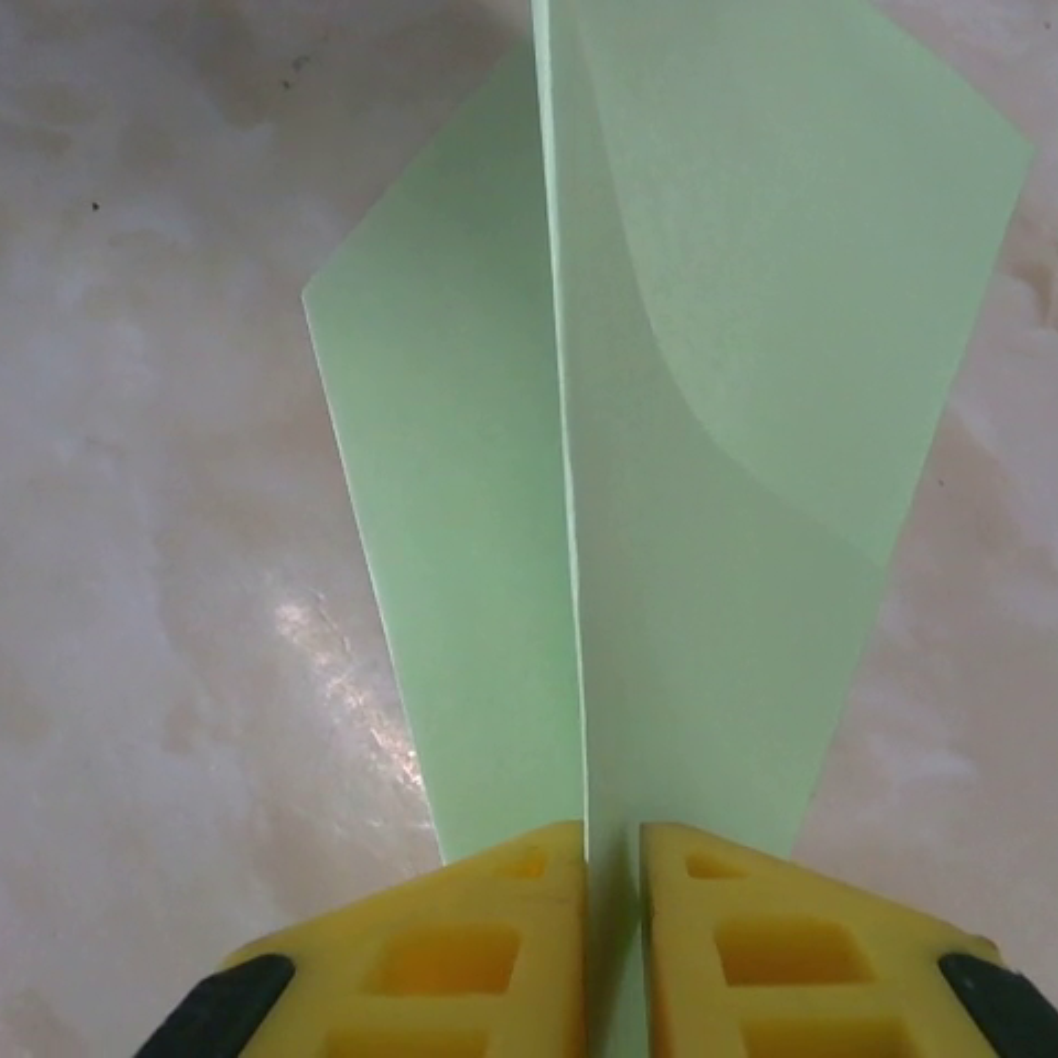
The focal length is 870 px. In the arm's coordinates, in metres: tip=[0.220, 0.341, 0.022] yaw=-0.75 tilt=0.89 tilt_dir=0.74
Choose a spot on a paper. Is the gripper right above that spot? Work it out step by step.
Paper: pixel (779, 192)
Going straight down, the gripper lands at: (612, 871)
Gap right in the image ≈ 0.029 m
Gap up in the image ≈ 0.112 m
Image right, in the arm's axes = (cos(yaw), sin(yaw)) = (cos(-0.75), sin(-0.75)) = (0.732, -0.682)
Image up, in the arm's axes = (-sin(yaw), cos(yaw)) = (0.682, 0.732)
Move = gap right × image right + gap up × image up = 0.029 × (0.732, -0.682) + 0.112 × (0.682, 0.732) = (0.098, 0.062) m
Target = tip + move = (0.220, 0.341) + (0.098, 0.062) = (0.318, 0.403) m
Length of the move = √(0.098² + 0.062²) = 0.116 m
Lined up (within 0.02 m)? 0.116 ≥ 0.02, so no
